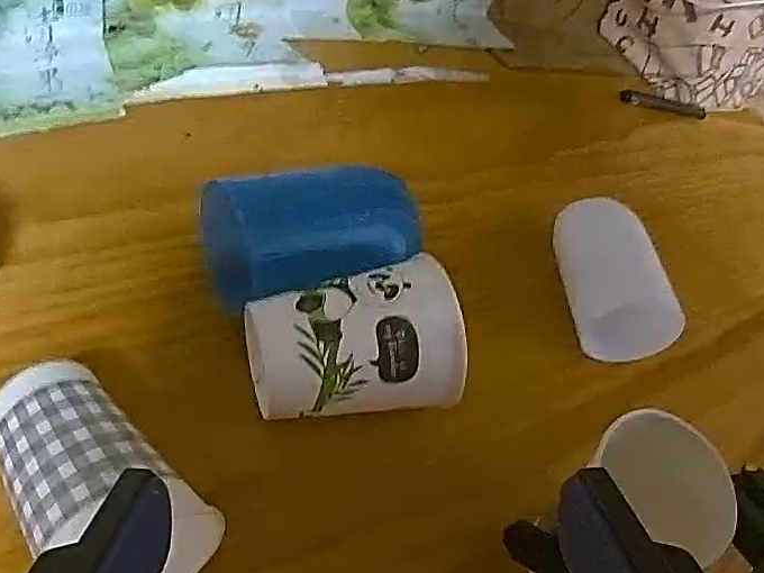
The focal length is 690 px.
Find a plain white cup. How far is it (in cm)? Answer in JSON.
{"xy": [621, 298], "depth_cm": 35.5}
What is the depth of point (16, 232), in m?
0.34
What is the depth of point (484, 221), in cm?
44.2
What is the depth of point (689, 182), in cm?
55.8
